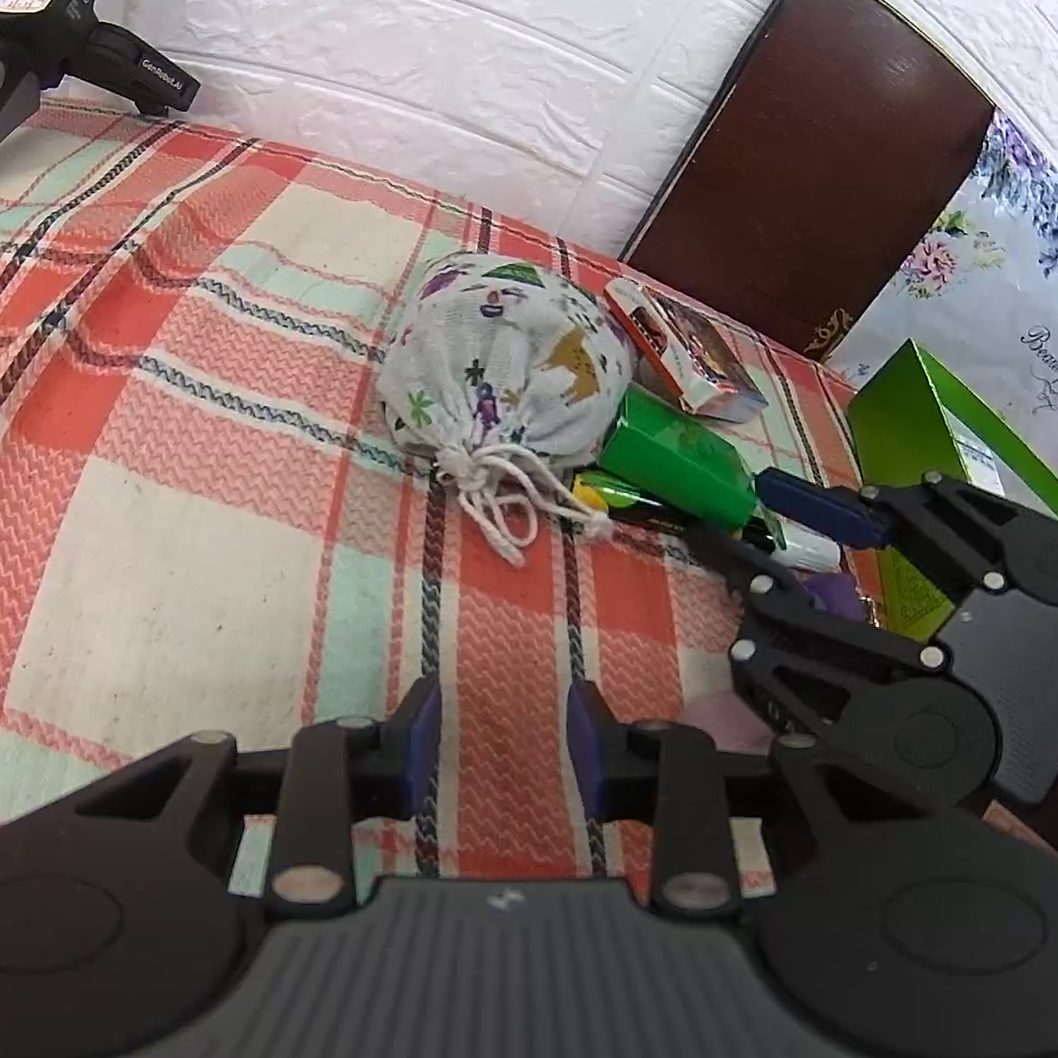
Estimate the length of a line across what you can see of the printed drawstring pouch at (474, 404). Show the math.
Actual size ~ 7.7 cm
Endpoints: (376, 389), (612, 427)
Apparent size = sqrt((612 - 376)**2 + (427 - 389)**2) = 239 px
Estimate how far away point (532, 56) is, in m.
0.30
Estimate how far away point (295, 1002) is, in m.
0.04
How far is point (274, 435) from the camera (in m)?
0.19
